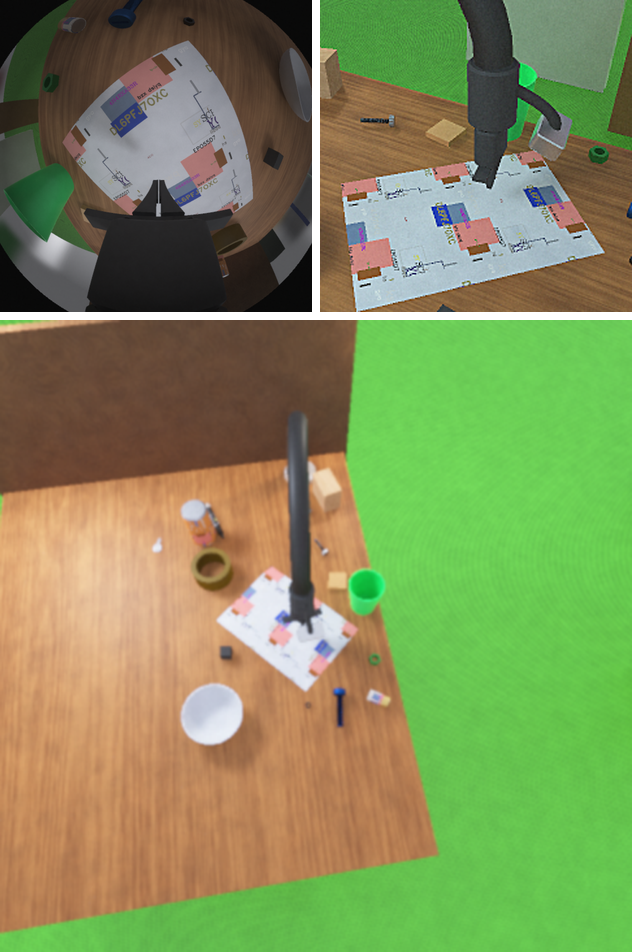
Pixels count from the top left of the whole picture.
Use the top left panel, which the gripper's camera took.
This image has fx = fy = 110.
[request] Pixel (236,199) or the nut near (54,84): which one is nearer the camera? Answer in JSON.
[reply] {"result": "nut near (54,84)"}
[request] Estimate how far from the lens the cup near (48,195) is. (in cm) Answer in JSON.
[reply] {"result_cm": 8.3}
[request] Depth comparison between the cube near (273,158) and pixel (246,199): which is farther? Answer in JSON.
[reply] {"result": "pixel (246,199)"}
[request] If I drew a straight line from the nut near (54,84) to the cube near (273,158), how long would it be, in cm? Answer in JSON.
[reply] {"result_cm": 34.0}
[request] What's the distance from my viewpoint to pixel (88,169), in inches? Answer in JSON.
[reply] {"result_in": 5.3}
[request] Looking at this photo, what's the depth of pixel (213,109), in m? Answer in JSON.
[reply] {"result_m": 0.106}
